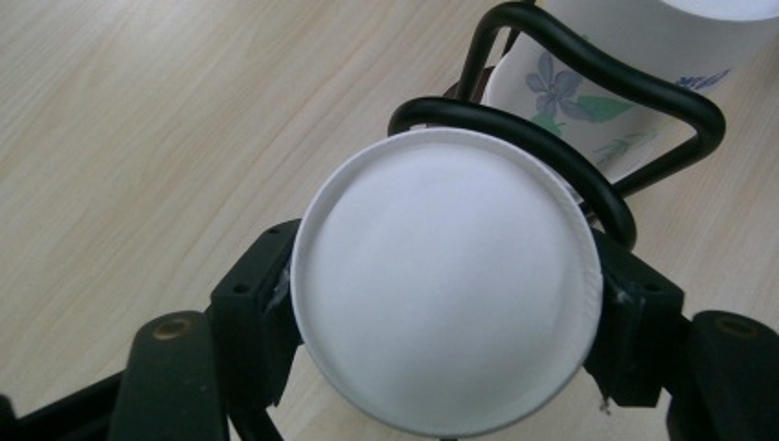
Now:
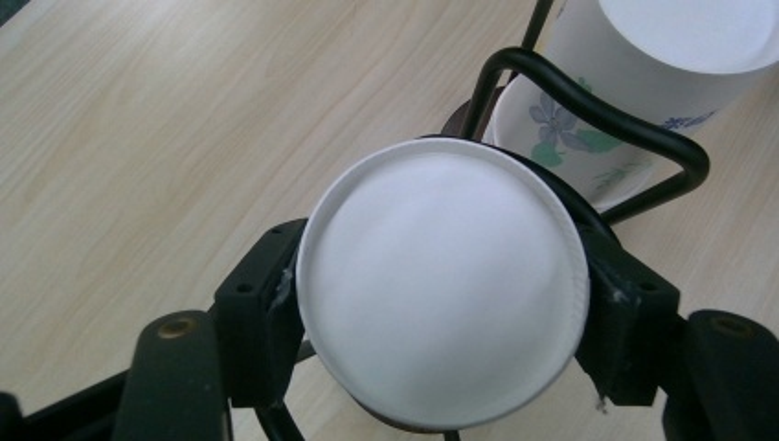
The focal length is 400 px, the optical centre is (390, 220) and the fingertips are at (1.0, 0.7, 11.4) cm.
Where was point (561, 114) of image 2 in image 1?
[561, 80]
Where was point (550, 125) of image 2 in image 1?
[548, 94]
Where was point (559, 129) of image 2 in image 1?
[558, 97]
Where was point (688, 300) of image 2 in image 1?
[687, 285]
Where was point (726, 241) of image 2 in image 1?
[725, 223]
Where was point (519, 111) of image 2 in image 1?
[514, 81]
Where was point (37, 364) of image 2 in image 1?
[2, 364]
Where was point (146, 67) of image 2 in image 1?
[119, 46]
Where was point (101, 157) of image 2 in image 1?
[72, 141]
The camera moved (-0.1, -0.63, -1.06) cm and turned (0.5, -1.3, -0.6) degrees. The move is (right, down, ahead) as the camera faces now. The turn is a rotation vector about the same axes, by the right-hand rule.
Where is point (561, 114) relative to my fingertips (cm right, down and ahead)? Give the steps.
In image 1: (561, 80)
Lens distortion: small
With the camera's turn undone = (561, 80) rotated by (-0.5, 1.3, 0.6) degrees = (573, 84)
Shift in y = 84 - 114 = -30 px
Pixels from centre = 84 - 220 = -136 px
Depth = (focal length × move down - pixels from centre × move ahead) / shift = (400 × (-0.63) - (-136) × (-1.06)) / (-30) = (-252 - 144.16) / (-30) = -396.16 / (-30) = 13.2 cm
Right of the camera = (x - centre x) × depth / focal length = (561 - 390) × 13.2 / 400 = 5.6 cm
Down from the camera = (y - centre y) × depth / focal length = (114 - 220) × 13.2 / 400 = -3.5 cm
Offset = (right, down, depth) - fingertips = (5.6, -3.5, 13.2) - (1.0, 0.7, 11.4) = (4.6, -4.2, 1.8) cm
Between the fingers? no
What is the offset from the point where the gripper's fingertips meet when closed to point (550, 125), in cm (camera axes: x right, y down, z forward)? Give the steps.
In image 1: (548, 94)
Lens distortion: small
With the camera's turn undone = (548, 94) rotated by (-0.5, 1.3, 0.6) degrees = (559, 98)
Shift in y = 98 - 125 = -27 px
Pixels from centre = 98 - 220 = -122 px
Depth = (focal length × move down - pixels from centre × move ahead) / shift = (400 × (-0.63) - (-122) × (-1.06)) / (-27) = (-252 - 129.32) / (-27) = -381.32 / (-27) = 14.1 cm
Right of the camera = (x - centre x) × depth / focal length = (550 - 390) × 14.1 / 400 = 5.6 cm
Down from the camera = (y - centre y) × depth / focal length = (125 - 220) × 14.1 / 400 = -3.3 cm
Offset = (right, down, depth) - fingertips = (5.6, -3.3, 14.1) - (1.0, 0.7, 11.4) = (4.6, -4.0, 2.7) cm
Between the fingers? no
